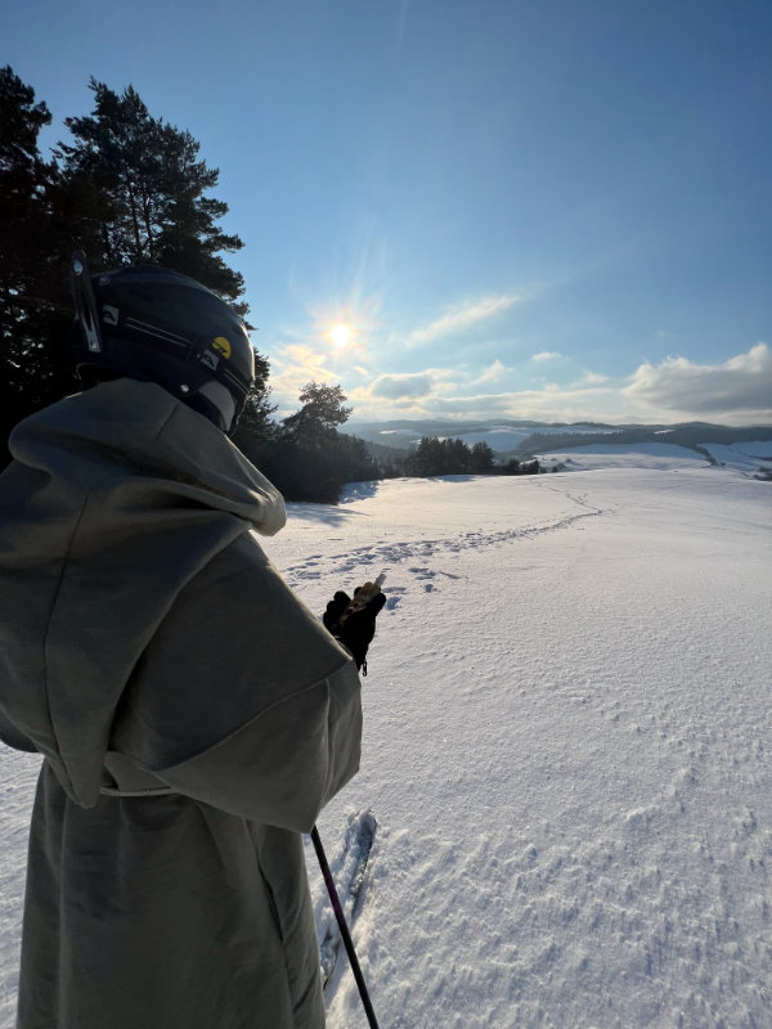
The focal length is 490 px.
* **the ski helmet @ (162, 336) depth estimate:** 77.0cm
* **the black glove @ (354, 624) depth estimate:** 84.8cm
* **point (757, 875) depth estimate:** 106.5cm
